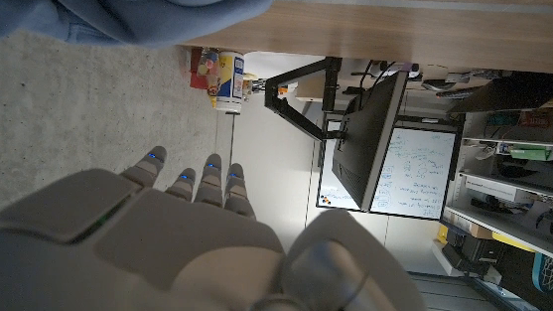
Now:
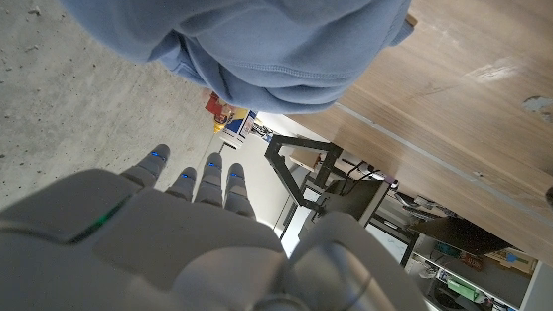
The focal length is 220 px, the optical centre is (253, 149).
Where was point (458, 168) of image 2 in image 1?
[482, 1]
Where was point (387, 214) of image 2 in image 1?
[421, 111]
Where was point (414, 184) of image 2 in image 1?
[437, 57]
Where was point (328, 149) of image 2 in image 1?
[325, 66]
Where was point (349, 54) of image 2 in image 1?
out of view
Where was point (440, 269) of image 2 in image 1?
[499, 143]
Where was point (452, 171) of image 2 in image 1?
[476, 11]
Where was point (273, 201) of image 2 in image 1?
[300, 148]
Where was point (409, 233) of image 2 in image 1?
[453, 121]
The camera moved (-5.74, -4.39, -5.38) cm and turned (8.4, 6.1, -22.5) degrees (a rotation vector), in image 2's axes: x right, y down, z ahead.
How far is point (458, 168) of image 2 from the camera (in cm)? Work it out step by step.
In image 1: (482, 1)
Lens distortion: small, but non-square pixels can throw off triangulation
Depth ≈ 39.3 cm
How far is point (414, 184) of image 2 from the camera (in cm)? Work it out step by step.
In image 1: (437, 57)
Lens distortion: small, but non-square pixels can throw off triangulation
Depth ≈ 61.1 cm
